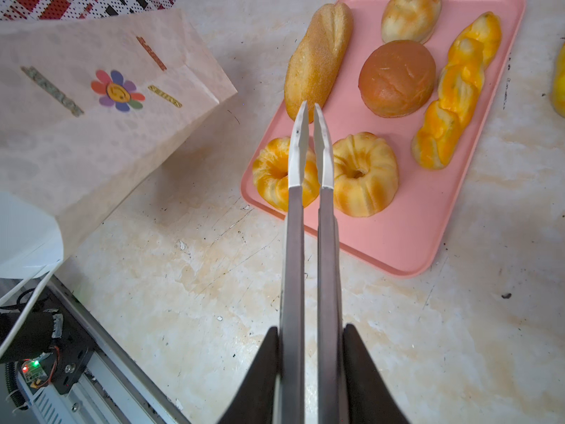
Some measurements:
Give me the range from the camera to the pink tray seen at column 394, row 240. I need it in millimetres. 267mm.
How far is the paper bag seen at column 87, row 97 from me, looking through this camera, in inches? 8.3in.
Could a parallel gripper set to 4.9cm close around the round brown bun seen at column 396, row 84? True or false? False.
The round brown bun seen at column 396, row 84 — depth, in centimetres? 28.0cm.
